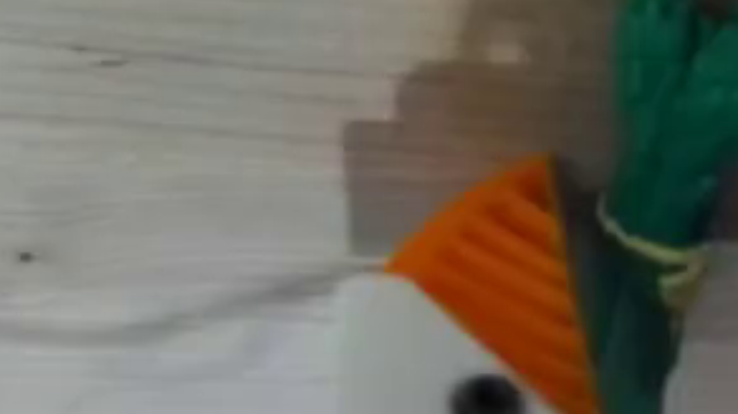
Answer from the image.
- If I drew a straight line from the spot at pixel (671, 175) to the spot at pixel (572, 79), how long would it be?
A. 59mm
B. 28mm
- B. 28mm
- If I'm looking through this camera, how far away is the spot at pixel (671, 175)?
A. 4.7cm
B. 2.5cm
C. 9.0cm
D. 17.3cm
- D. 17.3cm
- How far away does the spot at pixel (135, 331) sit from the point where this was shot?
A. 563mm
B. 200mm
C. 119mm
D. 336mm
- B. 200mm
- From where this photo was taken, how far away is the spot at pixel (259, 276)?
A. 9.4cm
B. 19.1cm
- B. 19.1cm
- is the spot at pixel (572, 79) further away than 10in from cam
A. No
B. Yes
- A. No
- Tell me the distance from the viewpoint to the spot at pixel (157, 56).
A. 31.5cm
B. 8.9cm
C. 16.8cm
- C. 16.8cm
